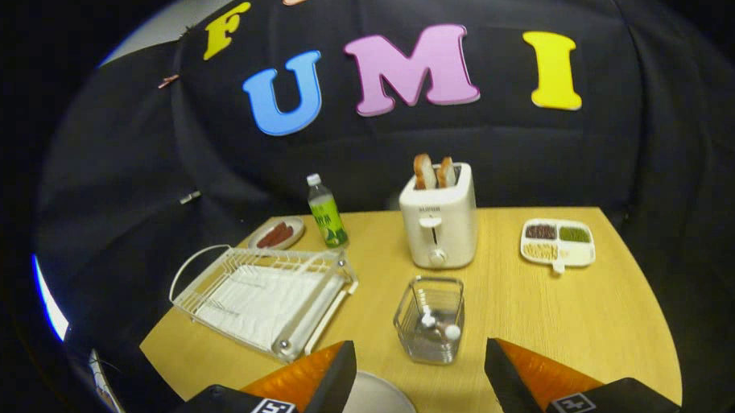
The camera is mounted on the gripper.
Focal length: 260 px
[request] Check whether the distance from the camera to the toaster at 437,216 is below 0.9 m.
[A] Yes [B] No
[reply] [A] Yes
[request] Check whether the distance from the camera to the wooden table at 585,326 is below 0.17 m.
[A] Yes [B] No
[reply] [B] No
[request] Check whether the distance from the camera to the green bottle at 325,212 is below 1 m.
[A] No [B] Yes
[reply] [B] Yes
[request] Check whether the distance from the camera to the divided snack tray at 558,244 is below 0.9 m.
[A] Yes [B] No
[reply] [A] Yes
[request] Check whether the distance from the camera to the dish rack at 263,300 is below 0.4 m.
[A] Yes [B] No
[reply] [B] No
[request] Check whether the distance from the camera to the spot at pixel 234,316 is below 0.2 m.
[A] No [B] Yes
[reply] [A] No
